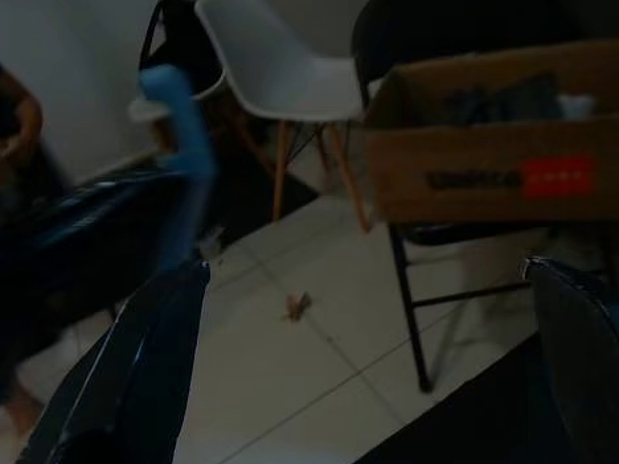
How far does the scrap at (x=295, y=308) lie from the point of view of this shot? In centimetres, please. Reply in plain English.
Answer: The camera's distance to the scrap at (x=295, y=308) comes out to 145.9 cm.
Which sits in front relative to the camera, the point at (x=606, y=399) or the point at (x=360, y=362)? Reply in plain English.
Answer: Of the point at (x=606, y=399) and the point at (x=360, y=362), nearest the camera position is the point at (x=606, y=399).
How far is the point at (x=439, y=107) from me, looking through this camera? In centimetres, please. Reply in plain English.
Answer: The point at (x=439, y=107) has a depth from the camera of 109.0 cm.
